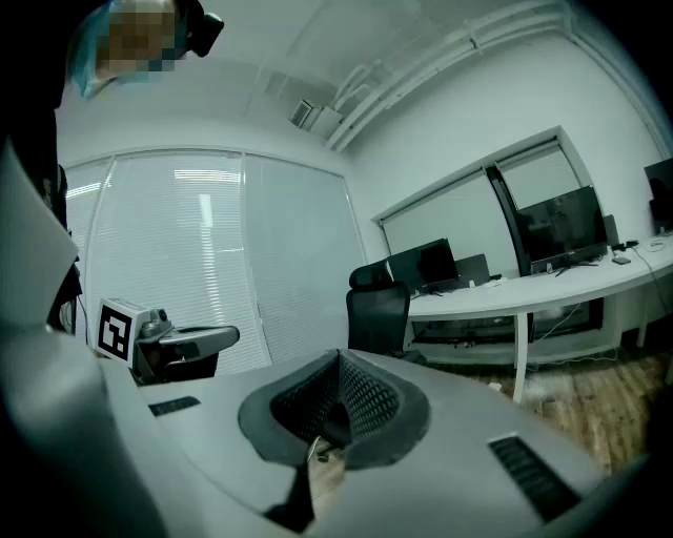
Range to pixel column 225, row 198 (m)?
1.04 m.
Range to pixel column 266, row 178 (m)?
1.29 m.
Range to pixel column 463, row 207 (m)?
1.31 m.
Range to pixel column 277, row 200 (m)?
1.31 m.
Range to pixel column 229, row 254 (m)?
1.00 m.
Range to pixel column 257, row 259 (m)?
1.11 m.
